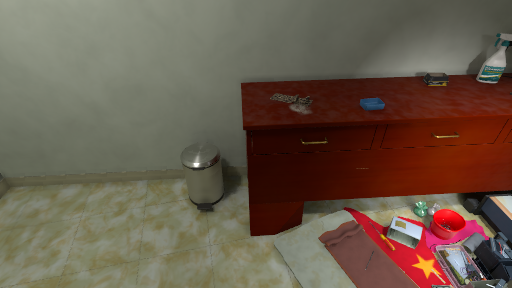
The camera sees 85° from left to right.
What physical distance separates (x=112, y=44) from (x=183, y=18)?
41.6 cm

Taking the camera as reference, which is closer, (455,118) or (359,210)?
(455,118)

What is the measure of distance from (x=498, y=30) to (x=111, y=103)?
2297 mm

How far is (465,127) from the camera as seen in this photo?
140.5 cm

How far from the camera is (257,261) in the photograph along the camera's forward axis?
1.580 m

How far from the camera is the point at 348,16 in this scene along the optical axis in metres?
1.505

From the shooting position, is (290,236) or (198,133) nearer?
(290,236)

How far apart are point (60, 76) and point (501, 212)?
265.3 centimetres

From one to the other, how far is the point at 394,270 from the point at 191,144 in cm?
143.0

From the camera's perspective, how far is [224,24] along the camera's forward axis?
58.68 inches

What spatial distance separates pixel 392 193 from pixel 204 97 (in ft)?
4.158

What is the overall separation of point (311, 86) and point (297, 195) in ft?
2.079

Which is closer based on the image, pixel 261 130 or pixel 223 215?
pixel 261 130

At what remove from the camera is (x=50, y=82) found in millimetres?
1621

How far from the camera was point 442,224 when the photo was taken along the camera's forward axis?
1758mm

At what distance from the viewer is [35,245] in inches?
66.01

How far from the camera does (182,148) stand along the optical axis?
196.2 centimetres

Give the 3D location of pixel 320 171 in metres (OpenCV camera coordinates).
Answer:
(0.349, 0.149, 1.524)

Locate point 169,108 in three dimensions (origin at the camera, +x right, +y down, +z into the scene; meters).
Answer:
(-0.542, -0.223, 1.769)

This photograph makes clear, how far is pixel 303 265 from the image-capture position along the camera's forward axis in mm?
1546

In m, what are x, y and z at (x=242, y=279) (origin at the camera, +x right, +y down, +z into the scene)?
(-0.072, 0.720, 1.500)
